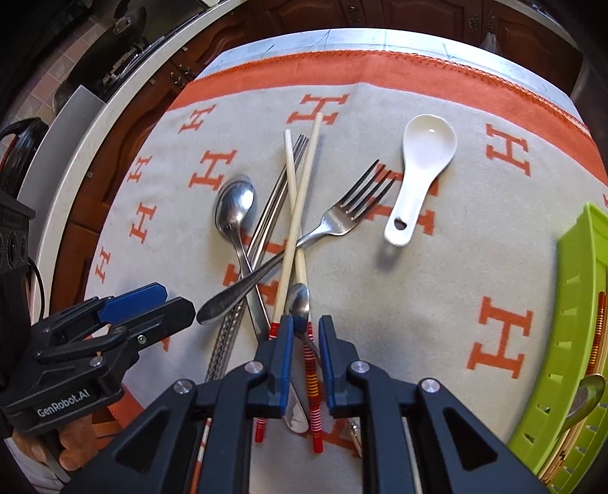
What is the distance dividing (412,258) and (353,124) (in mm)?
119

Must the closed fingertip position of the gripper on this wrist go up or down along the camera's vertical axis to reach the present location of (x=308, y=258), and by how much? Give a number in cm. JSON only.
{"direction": "up", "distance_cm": 3.8}

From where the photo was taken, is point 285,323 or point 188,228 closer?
point 285,323

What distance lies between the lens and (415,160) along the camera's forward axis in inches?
5.25

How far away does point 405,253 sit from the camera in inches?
5.16

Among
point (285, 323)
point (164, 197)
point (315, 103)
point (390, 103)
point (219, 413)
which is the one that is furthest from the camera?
point (164, 197)

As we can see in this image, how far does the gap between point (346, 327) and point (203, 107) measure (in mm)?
319

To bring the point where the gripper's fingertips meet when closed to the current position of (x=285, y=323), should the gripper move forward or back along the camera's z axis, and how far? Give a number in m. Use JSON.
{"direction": "back", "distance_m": 0.019}

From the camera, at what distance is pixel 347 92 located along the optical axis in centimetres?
17.5

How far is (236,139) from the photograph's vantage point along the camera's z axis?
200mm

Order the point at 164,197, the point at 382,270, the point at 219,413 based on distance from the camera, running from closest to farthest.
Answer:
the point at 219,413
the point at 382,270
the point at 164,197

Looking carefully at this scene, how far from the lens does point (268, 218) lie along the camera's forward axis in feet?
0.53

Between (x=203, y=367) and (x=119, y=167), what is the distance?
0.44m

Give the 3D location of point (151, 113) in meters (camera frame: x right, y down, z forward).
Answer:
(-0.331, -0.321, 0.342)

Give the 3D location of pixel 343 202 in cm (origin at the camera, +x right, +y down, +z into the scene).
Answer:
(2.6, -3.9, 15.0)

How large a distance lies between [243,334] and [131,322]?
0.249 feet

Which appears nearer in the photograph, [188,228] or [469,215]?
[469,215]

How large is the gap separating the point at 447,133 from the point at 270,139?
14.8 centimetres

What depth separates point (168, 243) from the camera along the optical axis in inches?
7.67

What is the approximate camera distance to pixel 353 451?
0.11 metres

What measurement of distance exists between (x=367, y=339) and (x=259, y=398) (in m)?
0.08

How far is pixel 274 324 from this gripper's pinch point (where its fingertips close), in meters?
0.02

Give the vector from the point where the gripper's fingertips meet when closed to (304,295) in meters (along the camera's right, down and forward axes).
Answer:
(-0.001, -0.018, 0.002)

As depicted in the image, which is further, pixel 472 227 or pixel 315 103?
pixel 315 103

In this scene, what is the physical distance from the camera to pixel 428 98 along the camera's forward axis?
0.490 feet

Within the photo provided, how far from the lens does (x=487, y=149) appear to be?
12.5 cm

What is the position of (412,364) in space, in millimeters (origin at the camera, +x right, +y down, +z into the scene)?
(62, 60, 115)
